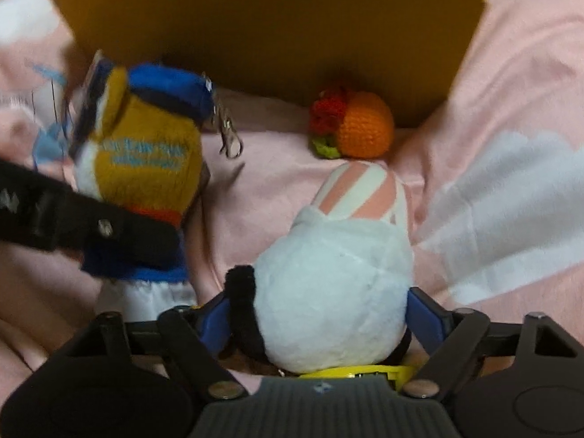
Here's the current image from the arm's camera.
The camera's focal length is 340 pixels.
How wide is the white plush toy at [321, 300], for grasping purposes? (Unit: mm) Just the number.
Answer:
78
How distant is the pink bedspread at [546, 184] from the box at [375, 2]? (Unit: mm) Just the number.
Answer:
121
